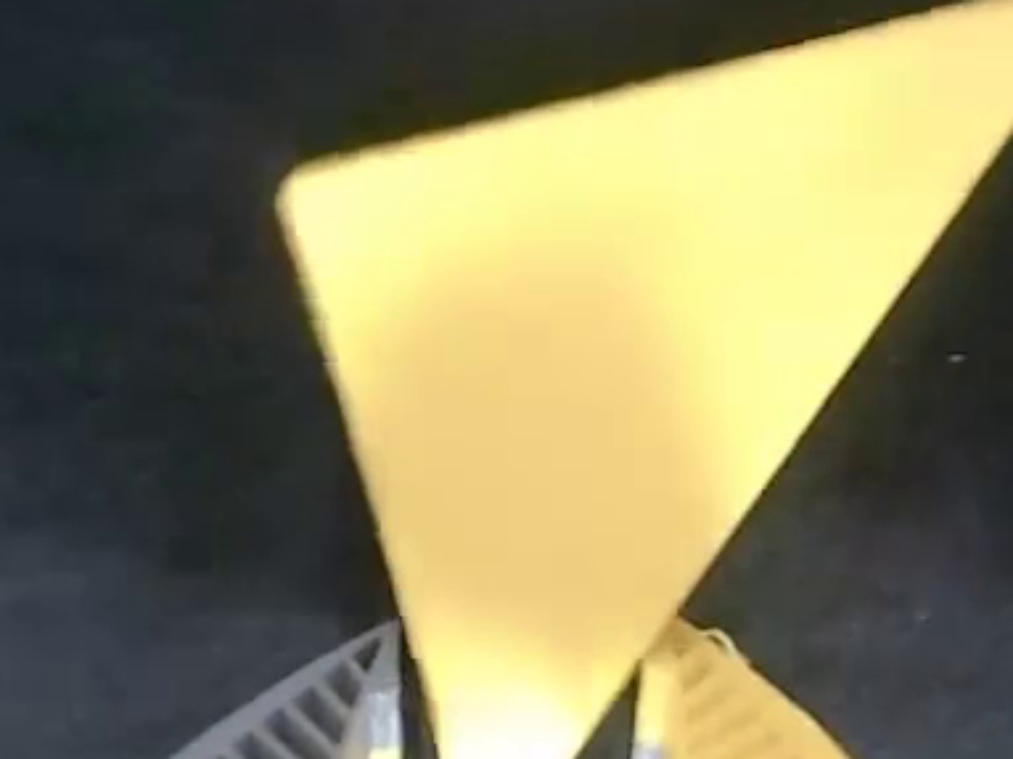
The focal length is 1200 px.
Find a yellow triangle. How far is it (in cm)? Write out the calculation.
Pixel: (641, 384)
Edge pixels: (379, 148), (798, 440)
Size in pixels = √((798 - 379)² + (440 - 148)²) = 511 px
Physical size ≈ 4.8 cm
Depth = focal length × physical size / size in pixels = 1200 × 4.8 / 511 = 11.3 cm
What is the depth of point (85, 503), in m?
0.114
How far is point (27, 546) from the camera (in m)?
0.116
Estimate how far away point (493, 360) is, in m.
0.111
